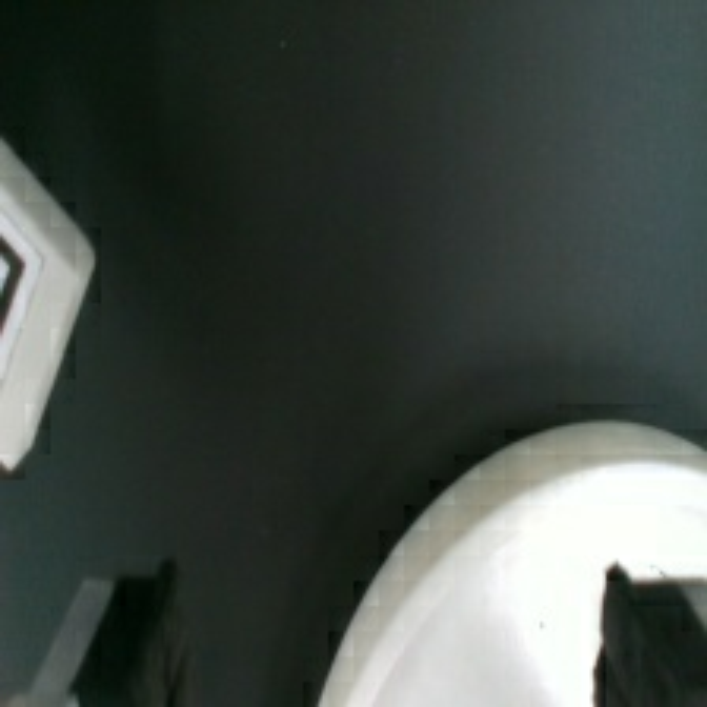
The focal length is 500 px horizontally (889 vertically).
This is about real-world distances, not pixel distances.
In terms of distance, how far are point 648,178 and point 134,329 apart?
151 mm

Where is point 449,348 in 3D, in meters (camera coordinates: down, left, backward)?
(0.000, -0.027, -0.150)

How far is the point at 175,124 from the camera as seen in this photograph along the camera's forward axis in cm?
13.7

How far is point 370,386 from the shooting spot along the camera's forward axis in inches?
5.90

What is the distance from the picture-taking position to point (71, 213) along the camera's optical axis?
0.452ft

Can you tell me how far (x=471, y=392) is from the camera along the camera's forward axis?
0.152m

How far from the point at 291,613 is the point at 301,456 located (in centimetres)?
3.0

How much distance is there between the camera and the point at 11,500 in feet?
0.485

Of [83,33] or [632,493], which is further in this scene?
[632,493]

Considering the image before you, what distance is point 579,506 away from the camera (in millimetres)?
157

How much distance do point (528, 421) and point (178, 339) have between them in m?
0.106

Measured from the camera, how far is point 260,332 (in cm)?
14.6

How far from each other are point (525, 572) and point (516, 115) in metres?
0.080

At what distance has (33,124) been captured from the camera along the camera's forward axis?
134mm

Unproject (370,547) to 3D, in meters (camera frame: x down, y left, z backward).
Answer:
(0.035, -0.004, -0.157)

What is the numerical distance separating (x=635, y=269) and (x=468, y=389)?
5.3cm

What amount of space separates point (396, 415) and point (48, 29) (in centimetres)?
11.2

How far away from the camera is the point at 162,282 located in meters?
0.142

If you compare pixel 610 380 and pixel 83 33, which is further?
pixel 610 380

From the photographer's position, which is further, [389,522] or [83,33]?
[389,522]

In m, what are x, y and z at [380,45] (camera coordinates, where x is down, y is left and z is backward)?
(-0.046, -0.006, -0.137)
